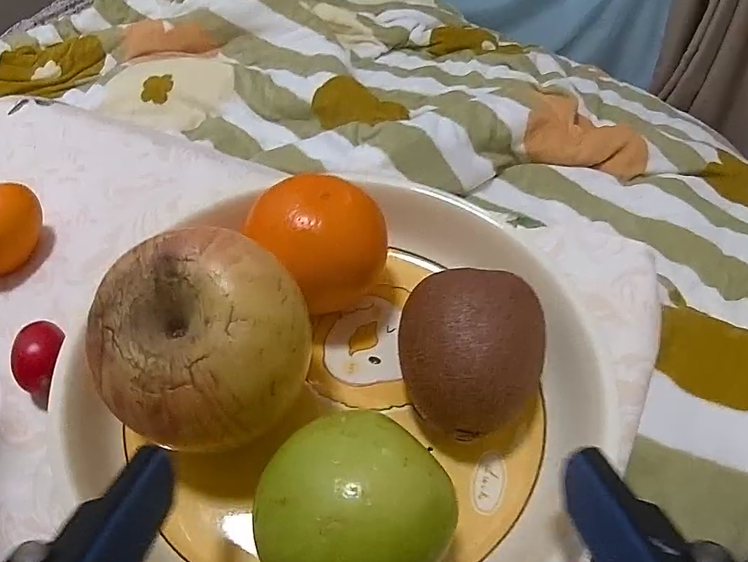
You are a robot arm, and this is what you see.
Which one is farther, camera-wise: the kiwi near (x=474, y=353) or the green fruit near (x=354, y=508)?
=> kiwi
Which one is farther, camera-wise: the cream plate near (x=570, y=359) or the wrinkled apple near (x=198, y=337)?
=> cream plate
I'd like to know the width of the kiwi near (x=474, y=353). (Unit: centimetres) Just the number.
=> 5.0
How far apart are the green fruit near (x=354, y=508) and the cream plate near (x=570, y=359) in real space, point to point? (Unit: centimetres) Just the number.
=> 10.5
